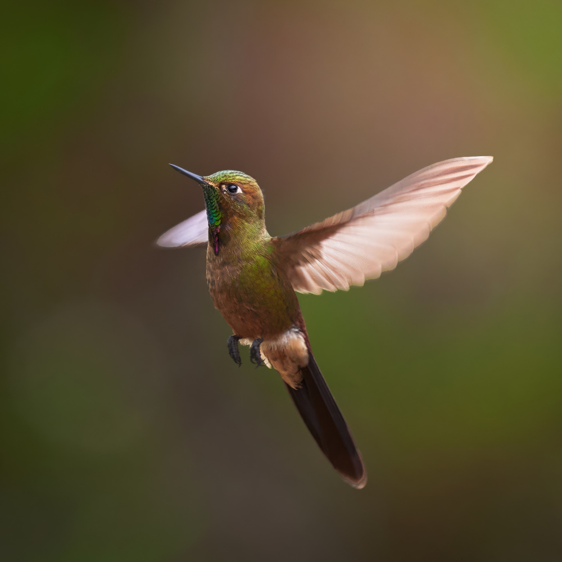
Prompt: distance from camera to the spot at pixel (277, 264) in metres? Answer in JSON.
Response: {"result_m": 0.256}

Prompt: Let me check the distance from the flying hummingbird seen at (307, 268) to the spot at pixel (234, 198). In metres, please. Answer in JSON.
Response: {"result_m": 0.028}

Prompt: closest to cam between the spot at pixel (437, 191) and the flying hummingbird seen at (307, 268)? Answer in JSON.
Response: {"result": "spot at pixel (437, 191)"}

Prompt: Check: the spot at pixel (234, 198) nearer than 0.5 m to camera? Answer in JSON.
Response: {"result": true}

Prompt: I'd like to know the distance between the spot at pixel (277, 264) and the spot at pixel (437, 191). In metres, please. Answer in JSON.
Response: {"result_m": 0.059}

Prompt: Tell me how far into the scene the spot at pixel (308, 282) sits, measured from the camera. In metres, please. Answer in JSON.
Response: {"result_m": 0.259}

